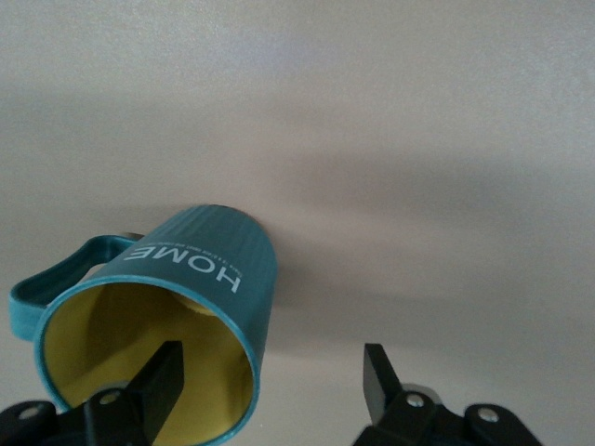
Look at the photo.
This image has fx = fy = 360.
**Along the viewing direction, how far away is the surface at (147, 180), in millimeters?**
Roughly 205 millimeters from the viewpoint.

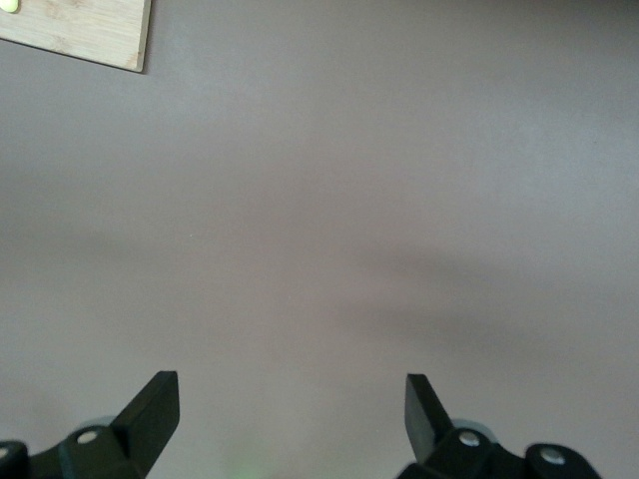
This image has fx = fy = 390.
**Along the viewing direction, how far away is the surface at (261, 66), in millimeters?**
Roughly 505 millimeters from the viewpoint.

